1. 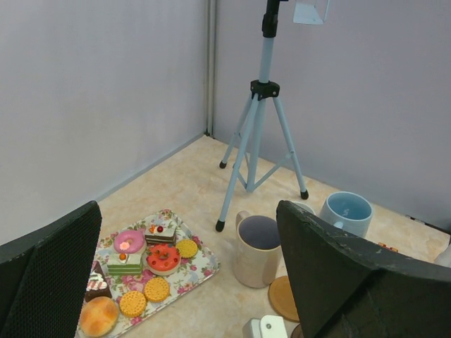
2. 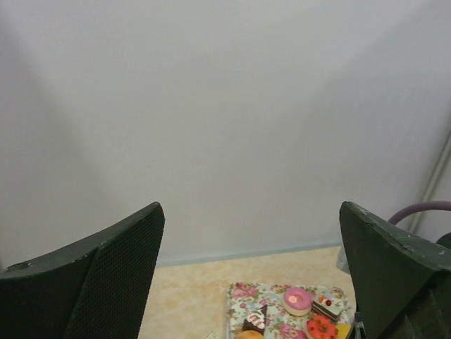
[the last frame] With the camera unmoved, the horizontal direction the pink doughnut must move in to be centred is left.
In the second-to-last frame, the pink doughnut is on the left.
